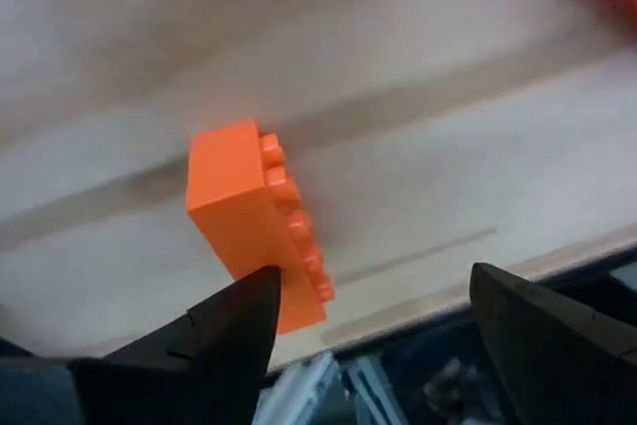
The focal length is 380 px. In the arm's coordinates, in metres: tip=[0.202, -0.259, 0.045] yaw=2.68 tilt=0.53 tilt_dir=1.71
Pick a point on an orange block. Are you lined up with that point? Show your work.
Orange block: pixel (256, 218)
Going straight down, the gripper lands at: (333, 196)
Error right in the picture ≈ -0.028 m
Error up in the picture ≈ 0.025 m (measured parallel to the ground, though from here the point appears below the landing spot)
Picture right, in the arm's axes = (cos(yaw), sin(yaw)) = (cos(2.68), sin(2.68)) = (-0.895, 0.445)
Picture up, in the arm's axes = (-sin(yaw), cos(yaw)) = (-0.445, -0.895)
Move = error right × picture right + error up × picture up = -0.028 × (-0.895, 0.445) + 0.025 × (-0.445, -0.895) = (0.014, -0.035) m
Goal = tip + move = (0.202, -0.259) + (0.014, -0.035) = (0.216, -0.294) m
Distance to move = √(0.014² + (-0.035)²) = 0.038 m
Lined up (within 0.02 m)? 0.038 ≥ 0.02, so no
